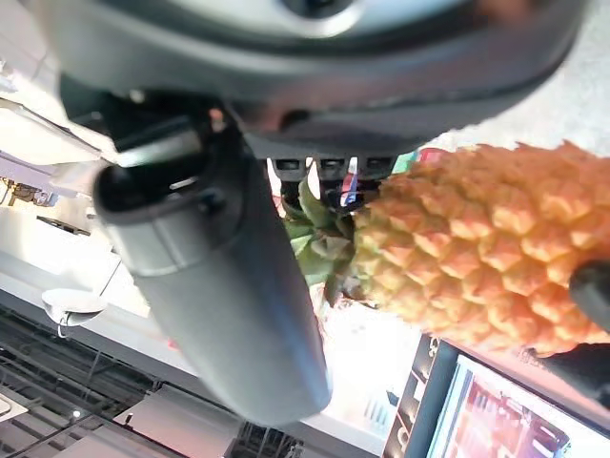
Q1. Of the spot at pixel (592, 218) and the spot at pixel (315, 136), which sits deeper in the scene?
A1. the spot at pixel (592, 218)

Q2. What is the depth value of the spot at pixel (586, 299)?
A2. about 0.114 meters

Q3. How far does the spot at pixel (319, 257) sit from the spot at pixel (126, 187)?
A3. about 0.123 meters

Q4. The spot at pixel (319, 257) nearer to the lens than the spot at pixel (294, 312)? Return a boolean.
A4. false

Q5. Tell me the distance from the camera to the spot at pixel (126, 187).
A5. about 0.054 meters

